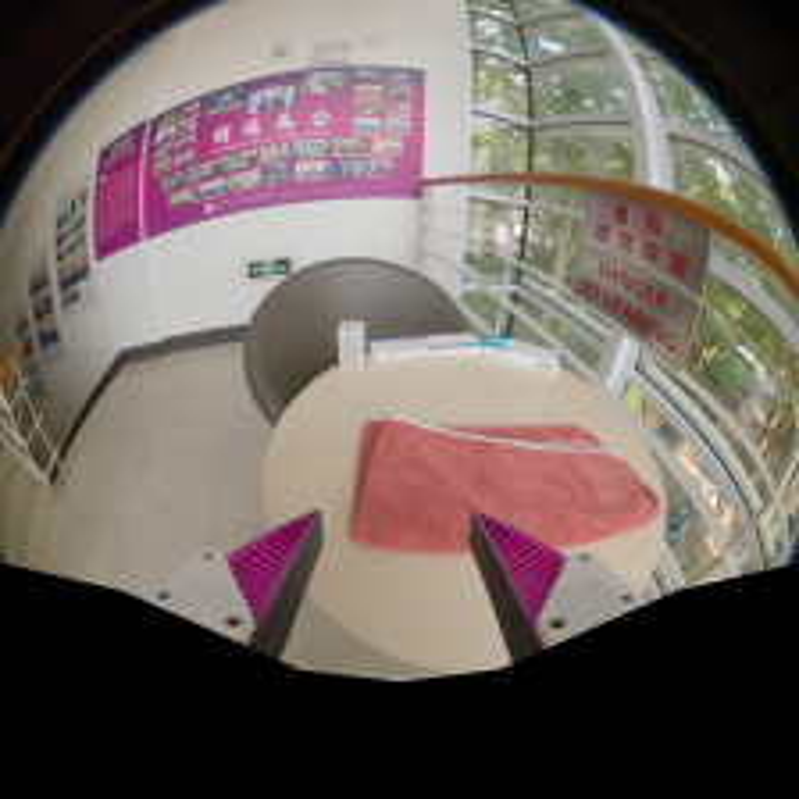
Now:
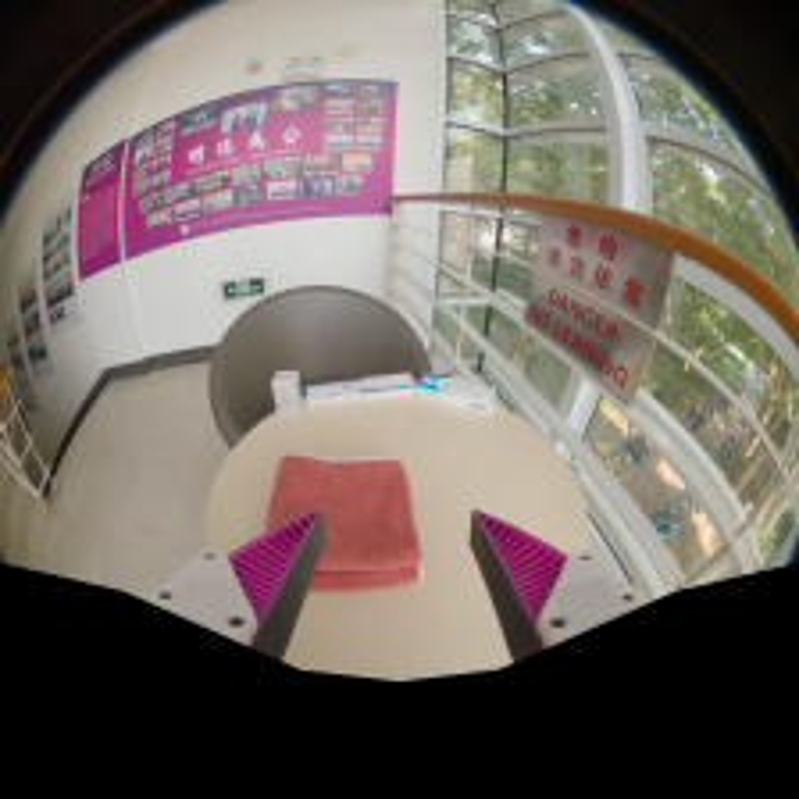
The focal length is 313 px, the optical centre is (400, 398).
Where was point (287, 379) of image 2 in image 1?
[354, 329]
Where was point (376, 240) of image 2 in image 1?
[405, 222]
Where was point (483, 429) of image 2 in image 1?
[553, 387]
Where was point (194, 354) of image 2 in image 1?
[214, 336]
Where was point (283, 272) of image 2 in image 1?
[311, 252]
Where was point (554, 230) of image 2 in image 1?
[602, 207]
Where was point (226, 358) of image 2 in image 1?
[262, 328]
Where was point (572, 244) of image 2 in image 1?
[620, 220]
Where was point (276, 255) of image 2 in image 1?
[304, 235]
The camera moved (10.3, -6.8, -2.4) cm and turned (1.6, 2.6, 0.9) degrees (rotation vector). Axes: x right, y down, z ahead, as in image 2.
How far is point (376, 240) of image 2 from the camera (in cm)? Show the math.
Match in image 1: (405, 222)
Lens distortion: too large to triangulate
Depth ≈ 210.6 cm
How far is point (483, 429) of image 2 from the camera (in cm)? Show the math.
Match in image 1: (553, 387)
Lens distortion: too large to triangulate
Depth ≈ 56.1 cm
